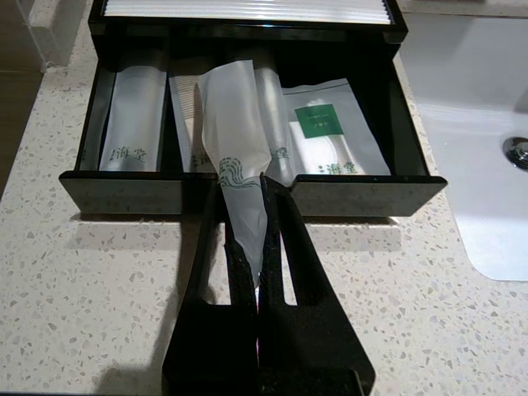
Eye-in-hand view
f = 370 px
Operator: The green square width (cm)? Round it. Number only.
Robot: 3
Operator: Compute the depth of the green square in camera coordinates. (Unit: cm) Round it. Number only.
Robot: 26
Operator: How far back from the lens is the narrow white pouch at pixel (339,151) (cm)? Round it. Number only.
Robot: 25
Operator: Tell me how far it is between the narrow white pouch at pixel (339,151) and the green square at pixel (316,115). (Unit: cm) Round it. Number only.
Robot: 3
